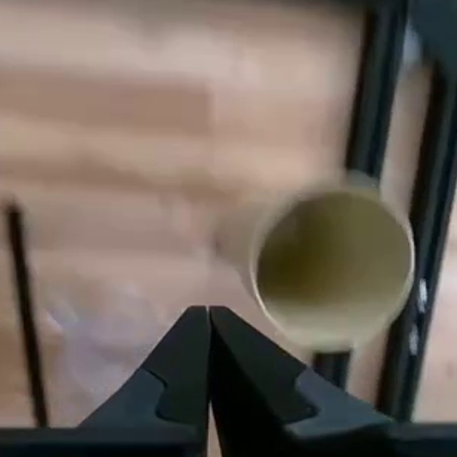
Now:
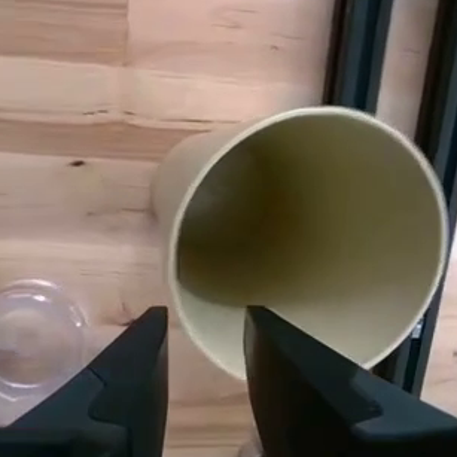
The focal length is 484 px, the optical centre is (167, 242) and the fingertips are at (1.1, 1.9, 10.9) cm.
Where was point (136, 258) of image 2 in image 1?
[209, 279]
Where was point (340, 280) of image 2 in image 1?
[346, 302]
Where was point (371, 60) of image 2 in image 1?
[378, 144]
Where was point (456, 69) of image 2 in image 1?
[438, 156]
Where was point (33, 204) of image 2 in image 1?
[137, 235]
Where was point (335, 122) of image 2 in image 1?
[345, 197]
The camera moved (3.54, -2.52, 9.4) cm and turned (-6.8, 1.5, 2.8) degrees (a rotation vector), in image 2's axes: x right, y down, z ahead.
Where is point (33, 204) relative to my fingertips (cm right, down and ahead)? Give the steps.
Match in image 1: (137, 235)
Lens distortion: small
Corrected for the turn = (137, 235) rotated by (6.8, -1.5, -2.8) degrees = (122, 179)
Disparity in x = 122 - 33 = 89 px
Pixels from centre = 122 - 167 = -45 px
Depth = (focal length * move right - pixels from centre * move ahead) / disparity = (484 * 3.54 - (-45) * 9.4) / 89 = (1713.36 - (-423)) / 89 = 2136.36 / 89 = 24.0 cm
Right of the camera = (x - centre x) * depth / focal length = (33 - 167) * 24.0 / 484 = -6.6 cm
Down from the camera = (y - centre y) * depth / focal length = (204 - 242) * 24.0 / 484 = -1.9 cm
From the fingertips = (right, down, depth) - fingertips = (-6.6, -1.9, 24.0) - (1.1, 1.9, 10.9) = (-7.7, -3.8, 13.1) cm
Would closing now pinch that exact spot? no
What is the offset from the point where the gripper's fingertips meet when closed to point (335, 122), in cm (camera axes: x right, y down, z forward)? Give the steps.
Match in image 1: (345, 197)
Lens distortion: small
Corrected for the turn = (345, 197) rotated by (6.8, -1.5, -2.8) degrees = (330, 130)
Disparity in y = 130 - 122 = 8 px, too small to triangulate
Estimated depth ~ 13.1 cm
Right of the camera = (x - centre x) * depth / focal length = (335 - 167) * 13.1 / 484 = 4.5 cm
Down from the camera = (y - centre y) * depth / focal length = (122 - 242) * 13.1 / 484 = -3.2 cm
From the fingertips = (right, down, depth) - fingertips = (4.5, -3.2, 13.1) - (1.1, 1.9, 10.9) = (3.4, -5.1, 2.2) cm
Would closing now pinch that exact spot? no
